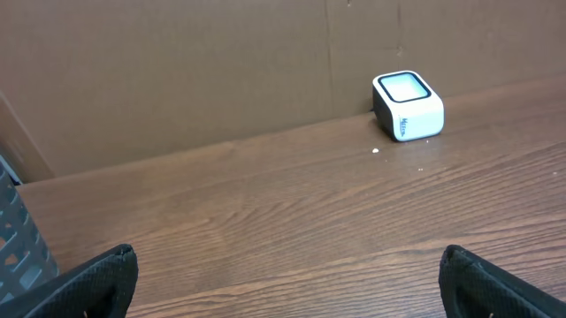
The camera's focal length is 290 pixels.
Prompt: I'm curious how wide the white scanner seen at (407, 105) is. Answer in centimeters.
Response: 11 cm

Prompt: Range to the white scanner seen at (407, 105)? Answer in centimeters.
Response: 48 cm

